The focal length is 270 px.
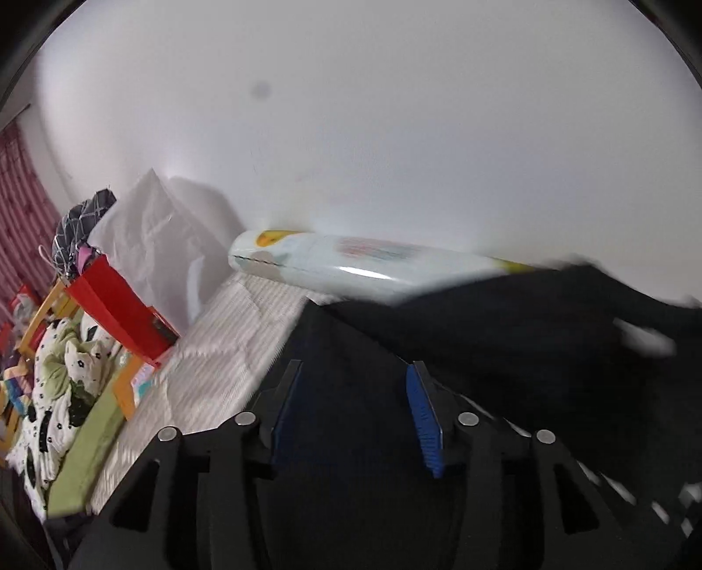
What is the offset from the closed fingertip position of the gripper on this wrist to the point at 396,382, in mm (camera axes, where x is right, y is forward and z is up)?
(27, 52, -25)

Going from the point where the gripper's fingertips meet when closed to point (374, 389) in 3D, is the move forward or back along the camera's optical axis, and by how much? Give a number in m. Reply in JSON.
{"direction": "forward", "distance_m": 0.052}

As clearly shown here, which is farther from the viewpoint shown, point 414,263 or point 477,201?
point 414,263

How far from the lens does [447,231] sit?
0.216 meters

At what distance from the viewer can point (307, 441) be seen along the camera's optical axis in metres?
0.162

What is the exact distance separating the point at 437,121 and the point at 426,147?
0.076ft

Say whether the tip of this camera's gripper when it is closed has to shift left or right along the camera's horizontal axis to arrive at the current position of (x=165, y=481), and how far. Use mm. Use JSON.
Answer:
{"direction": "left", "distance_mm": 50}

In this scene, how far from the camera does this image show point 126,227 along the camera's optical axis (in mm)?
251

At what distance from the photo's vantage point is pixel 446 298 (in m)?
0.187

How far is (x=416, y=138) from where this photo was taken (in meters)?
0.173

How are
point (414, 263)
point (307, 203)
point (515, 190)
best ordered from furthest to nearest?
point (307, 203) > point (414, 263) > point (515, 190)

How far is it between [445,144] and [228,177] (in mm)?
253

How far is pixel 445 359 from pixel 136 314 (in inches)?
20.39

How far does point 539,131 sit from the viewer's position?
0.412 feet

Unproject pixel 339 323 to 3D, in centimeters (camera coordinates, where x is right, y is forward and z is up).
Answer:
(-1.4, 22.4, -2.4)

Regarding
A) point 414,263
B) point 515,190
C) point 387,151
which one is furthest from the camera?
point 414,263

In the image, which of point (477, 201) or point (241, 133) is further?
point (241, 133)

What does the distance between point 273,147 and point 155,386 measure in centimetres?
28.3

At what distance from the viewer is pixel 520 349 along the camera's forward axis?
153 mm

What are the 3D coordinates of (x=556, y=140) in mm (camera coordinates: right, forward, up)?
(133, 122, 102)

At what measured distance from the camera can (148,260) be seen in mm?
285

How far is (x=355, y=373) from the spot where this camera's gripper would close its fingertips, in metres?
0.066

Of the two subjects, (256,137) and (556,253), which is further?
(256,137)

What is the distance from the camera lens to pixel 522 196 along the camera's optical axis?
0.164 meters

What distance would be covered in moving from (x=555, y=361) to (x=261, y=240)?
0.312 m

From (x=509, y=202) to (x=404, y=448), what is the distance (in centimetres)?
18.6

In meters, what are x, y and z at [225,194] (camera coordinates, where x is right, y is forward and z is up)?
(-0.170, 0.311, 0.130)
